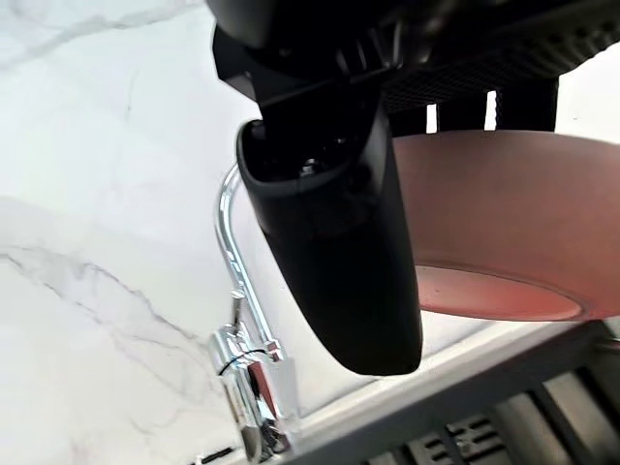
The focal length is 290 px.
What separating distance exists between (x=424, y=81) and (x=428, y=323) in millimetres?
335

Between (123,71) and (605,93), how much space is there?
0.752 m

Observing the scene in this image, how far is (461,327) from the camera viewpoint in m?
0.343

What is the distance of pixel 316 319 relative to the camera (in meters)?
0.065

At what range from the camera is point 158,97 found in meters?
0.436

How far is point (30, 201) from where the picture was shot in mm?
402

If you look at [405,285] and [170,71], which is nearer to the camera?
[405,285]

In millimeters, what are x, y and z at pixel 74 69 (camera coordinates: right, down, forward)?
(-367, -250, 433)

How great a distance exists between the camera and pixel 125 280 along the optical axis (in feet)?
1.202

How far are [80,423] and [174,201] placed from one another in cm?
27.6

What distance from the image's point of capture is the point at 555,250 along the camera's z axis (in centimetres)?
7.7

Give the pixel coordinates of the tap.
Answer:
(232, 354)

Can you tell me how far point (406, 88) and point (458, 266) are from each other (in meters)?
0.050

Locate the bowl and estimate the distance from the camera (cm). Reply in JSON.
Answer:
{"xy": [494, 232], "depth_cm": 7.8}

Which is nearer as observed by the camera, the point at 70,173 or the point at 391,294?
the point at 391,294

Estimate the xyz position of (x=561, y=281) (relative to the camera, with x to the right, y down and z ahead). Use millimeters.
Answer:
(67, 13, 80)

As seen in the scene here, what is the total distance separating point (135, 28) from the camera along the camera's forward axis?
0.407m

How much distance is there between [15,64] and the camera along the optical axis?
41.4 centimetres

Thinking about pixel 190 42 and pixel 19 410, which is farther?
pixel 190 42
